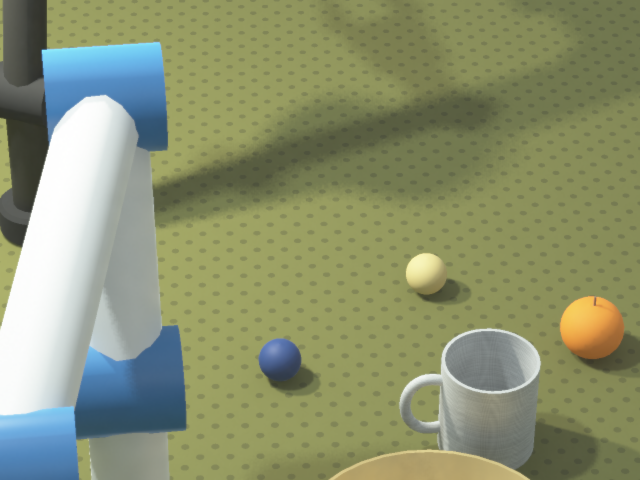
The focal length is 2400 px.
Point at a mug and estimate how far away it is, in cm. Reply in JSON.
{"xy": [480, 412], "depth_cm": 209.2}
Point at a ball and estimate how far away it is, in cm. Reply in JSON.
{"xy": [280, 359], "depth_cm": 220.7}
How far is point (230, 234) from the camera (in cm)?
240.7
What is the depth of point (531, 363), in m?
2.132
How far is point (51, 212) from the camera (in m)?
1.777
